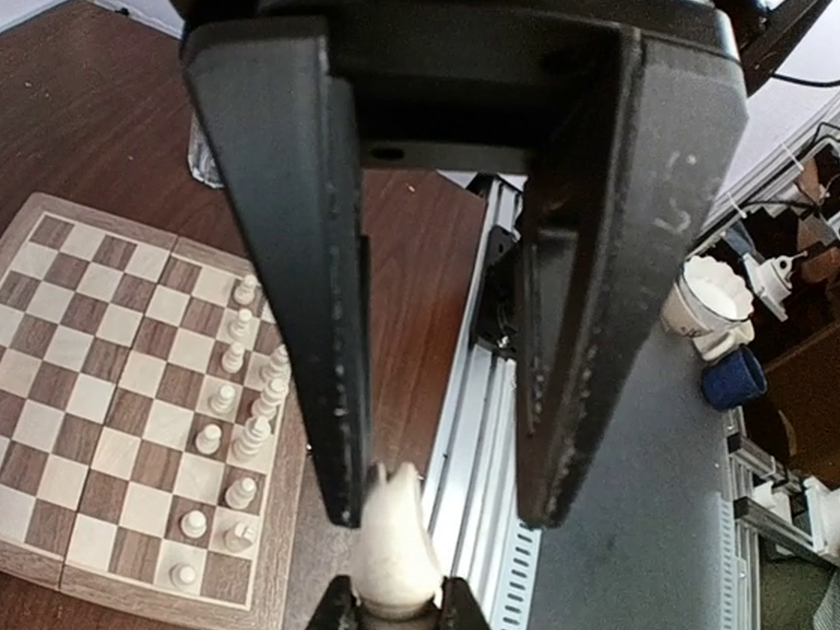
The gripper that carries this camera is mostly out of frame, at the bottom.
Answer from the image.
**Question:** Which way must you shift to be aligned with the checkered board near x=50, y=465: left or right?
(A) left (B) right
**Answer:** A

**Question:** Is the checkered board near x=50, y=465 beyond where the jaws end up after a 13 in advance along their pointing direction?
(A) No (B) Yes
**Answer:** A

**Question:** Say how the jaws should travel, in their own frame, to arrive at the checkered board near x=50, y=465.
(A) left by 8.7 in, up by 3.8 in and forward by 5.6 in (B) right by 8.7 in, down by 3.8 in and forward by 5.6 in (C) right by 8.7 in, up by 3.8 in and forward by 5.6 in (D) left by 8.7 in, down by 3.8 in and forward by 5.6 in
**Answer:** D

